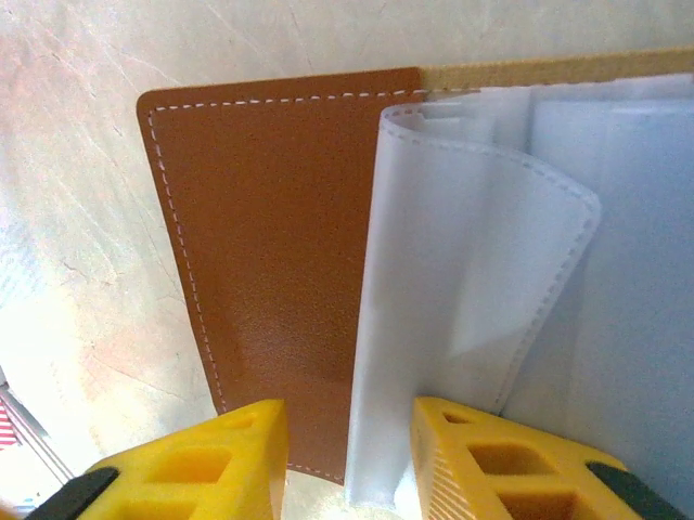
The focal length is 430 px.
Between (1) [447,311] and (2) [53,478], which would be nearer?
(1) [447,311]

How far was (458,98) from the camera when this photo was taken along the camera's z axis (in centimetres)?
7.0

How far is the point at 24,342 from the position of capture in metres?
0.315

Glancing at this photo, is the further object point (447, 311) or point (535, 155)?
point (447, 311)

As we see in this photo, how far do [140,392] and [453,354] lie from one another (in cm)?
17.0

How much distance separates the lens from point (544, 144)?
0.218ft

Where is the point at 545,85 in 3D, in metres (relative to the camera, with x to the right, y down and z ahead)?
(0.030, -0.026, 0.062)

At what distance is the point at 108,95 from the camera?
132 mm

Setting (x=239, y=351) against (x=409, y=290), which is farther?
(x=239, y=351)

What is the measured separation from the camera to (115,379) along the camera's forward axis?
0.716 ft

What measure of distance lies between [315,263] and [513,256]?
0.148ft

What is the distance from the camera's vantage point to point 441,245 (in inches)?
3.27

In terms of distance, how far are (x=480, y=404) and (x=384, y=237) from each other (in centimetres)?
4.1

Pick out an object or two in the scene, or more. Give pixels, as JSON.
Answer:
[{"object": "clear sleeves", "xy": [477, 271]}]

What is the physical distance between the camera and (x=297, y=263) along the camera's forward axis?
10.4 centimetres

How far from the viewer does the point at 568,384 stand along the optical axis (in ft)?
0.259

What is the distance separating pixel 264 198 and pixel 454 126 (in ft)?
0.156

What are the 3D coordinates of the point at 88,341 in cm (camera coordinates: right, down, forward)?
(-13.4, 4.2, 22.3)
